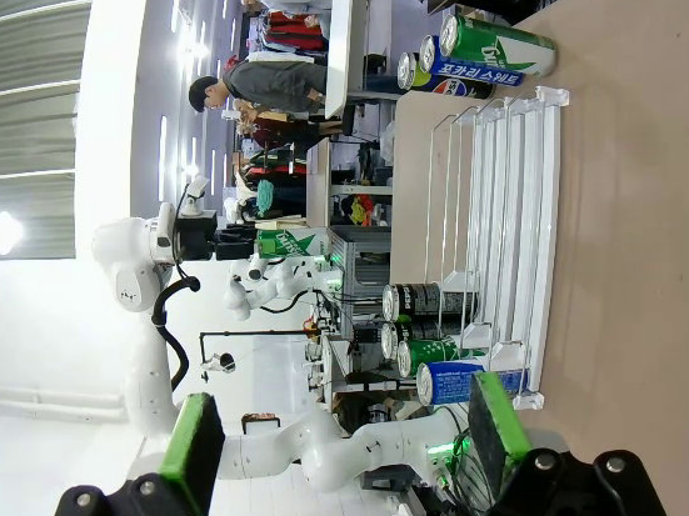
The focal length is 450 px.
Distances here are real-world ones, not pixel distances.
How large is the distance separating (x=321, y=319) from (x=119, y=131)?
103.97 inches

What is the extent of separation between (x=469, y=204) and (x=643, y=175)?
35.8cm

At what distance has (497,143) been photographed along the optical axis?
60.3 cm

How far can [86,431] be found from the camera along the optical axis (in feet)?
12.168

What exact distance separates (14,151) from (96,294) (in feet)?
5.652

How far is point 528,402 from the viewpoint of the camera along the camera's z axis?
505 millimetres

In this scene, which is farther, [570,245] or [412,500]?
[412,500]

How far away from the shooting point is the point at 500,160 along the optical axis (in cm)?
59.7

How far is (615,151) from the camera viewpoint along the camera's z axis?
1.240ft

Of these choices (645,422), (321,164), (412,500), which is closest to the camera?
(645,422)

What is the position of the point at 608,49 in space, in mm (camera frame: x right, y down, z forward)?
(262, -214, 370)

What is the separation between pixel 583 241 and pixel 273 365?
3.108 meters

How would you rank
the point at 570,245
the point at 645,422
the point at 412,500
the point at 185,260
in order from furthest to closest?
the point at 412,500
the point at 185,260
the point at 570,245
the point at 645,422

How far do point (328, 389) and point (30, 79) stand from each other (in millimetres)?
4136

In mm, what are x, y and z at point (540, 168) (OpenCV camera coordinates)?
(233, -109, 502)

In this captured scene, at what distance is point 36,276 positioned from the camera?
376.8cm

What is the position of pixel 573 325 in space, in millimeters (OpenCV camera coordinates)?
(249, 73, 448)

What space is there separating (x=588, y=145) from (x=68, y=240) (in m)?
4.527

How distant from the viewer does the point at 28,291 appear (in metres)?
3.753

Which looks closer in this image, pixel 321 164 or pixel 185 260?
pixel 185 260

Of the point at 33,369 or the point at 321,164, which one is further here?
the point at 33,369

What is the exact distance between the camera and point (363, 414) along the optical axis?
3.233 m

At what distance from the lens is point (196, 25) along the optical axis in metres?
4.979
